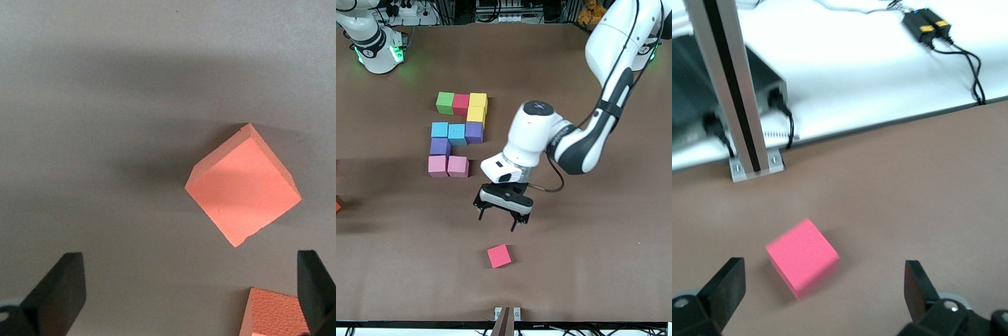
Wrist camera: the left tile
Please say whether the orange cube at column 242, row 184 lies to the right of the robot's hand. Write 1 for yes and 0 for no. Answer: 1
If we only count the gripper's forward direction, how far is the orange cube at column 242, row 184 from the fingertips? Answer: 94 millimetres
